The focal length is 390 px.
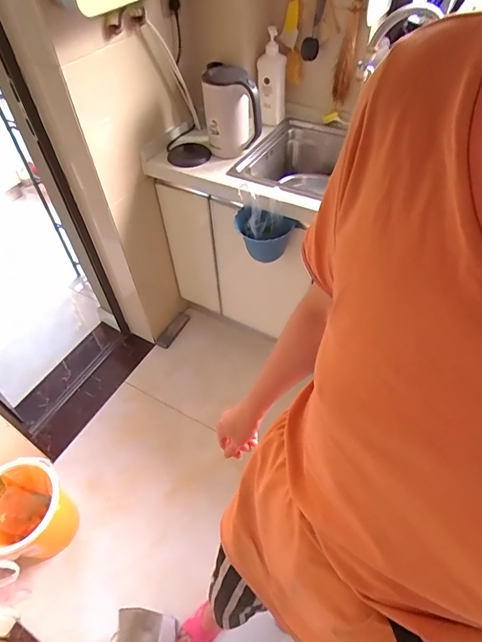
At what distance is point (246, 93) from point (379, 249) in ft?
3.762

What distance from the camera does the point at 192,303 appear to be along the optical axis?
1.837m

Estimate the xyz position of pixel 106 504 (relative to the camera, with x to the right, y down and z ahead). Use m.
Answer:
(-0.448, 0.613, 1.315)

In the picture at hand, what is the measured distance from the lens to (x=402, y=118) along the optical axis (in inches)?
9.07

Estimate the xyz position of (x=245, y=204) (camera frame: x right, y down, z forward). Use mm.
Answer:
(14, -345, 1165)

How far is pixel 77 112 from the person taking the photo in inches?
53.11

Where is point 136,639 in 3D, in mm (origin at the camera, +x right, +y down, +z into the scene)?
(-272, 829, 1024)

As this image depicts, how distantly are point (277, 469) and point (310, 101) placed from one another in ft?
4.561

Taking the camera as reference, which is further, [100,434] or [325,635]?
[100,434]

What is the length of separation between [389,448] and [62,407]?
1.606 m

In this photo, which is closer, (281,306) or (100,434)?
(100,434)

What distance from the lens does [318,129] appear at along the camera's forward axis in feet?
4.782

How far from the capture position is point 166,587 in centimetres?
121.8

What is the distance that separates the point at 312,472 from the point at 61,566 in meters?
1.227

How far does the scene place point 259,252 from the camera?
1.185m

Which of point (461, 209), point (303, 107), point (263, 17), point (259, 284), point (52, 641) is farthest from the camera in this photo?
point (259, 284)

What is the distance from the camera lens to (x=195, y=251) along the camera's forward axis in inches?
67.73

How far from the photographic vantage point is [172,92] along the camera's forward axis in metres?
1.353

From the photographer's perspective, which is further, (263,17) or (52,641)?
(263,17)

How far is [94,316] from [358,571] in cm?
185.7

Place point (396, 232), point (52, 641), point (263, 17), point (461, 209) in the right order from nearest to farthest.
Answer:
point (461, 209) < point (396, 232) < point (52, 641) < point (263, 17)

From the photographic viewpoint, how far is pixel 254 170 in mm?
1285

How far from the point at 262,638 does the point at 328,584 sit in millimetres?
936
